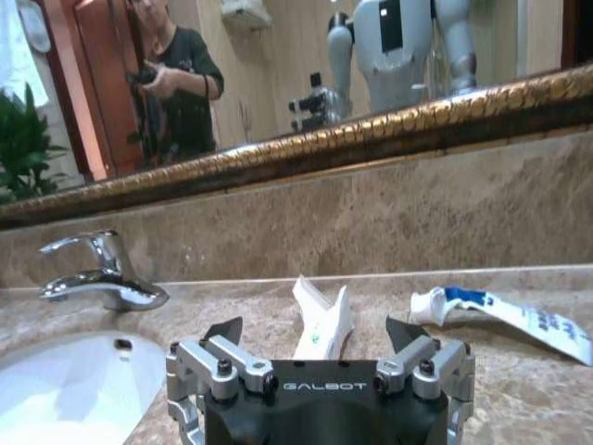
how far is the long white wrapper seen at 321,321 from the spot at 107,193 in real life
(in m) approx. 0.515 meters
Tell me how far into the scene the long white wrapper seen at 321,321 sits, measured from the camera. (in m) approx. 0.339 meters
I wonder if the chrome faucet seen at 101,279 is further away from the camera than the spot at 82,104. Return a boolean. false
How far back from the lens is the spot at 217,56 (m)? approx. 2.138 meters
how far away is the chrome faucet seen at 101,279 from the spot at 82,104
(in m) approx. 2.257 meters
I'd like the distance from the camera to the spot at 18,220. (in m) approx. 0.743 meters
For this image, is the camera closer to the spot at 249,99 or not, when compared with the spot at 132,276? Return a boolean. false
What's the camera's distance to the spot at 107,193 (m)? approx. 0.612 meters
